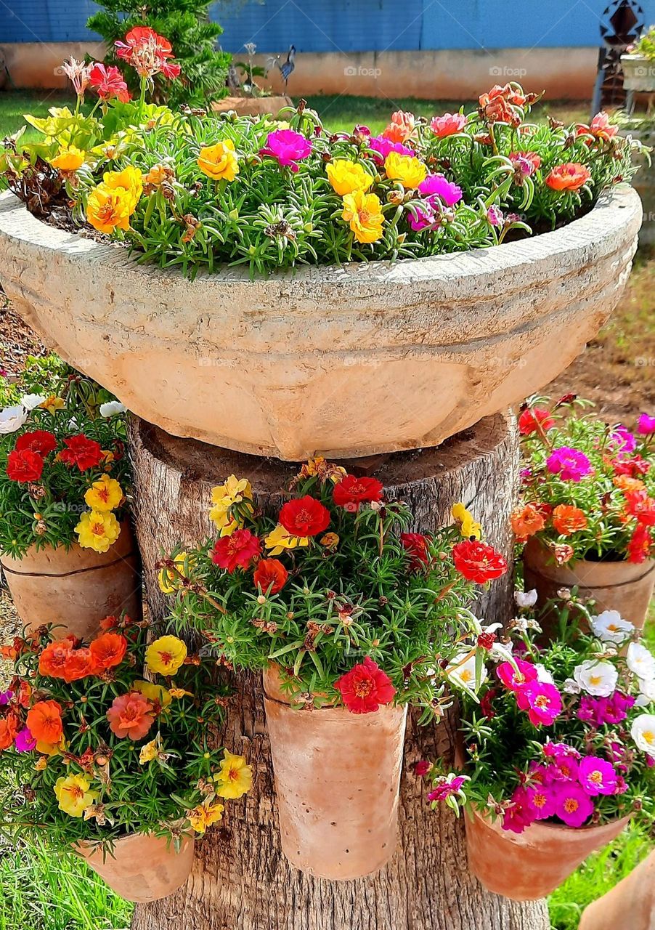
Prompt: In the real world, how wide is the clay pot located at (335, 784)?
Response: About 9.9 cm

Prompt: how long is the thing, the clay pot located at (335, 784)
Response: About 17.8 cm

Prompt: Give the depth of the yellow flower located at (228, 501) relative to the camera.
Response: About 98.0 cm

Prompt: Tell me how wide the red flower located at (365, 687) is.
Response: About 3.9 cm

Prompt: In the real world, how wide is the yellow flower located at (228, 501)?
Response: About 3.2 cm

Prompt: How long would the yellow bloom cluster located at (100, 515) be if I held it up to a ruler?
Response: About 6.4 cm

